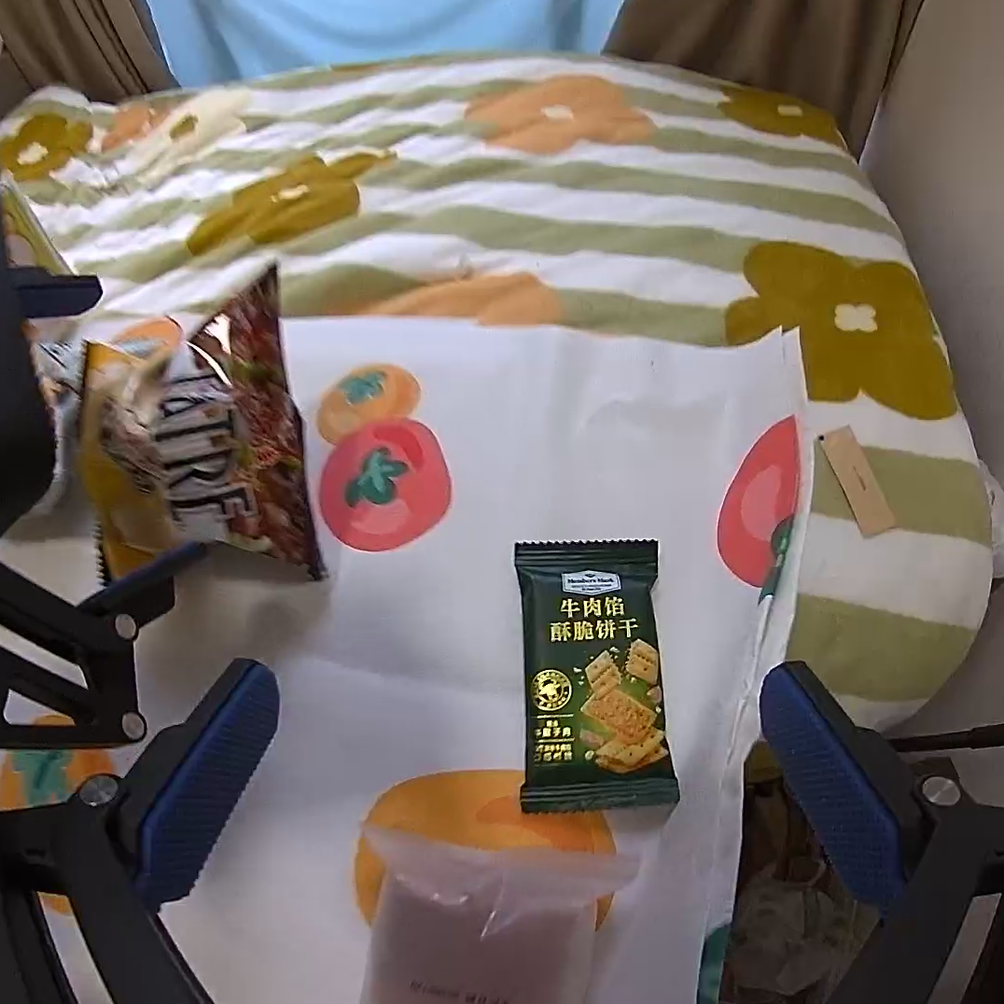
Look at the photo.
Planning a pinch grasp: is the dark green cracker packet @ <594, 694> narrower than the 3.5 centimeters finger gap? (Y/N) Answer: N
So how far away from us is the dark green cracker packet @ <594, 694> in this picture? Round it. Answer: 0.18 meters
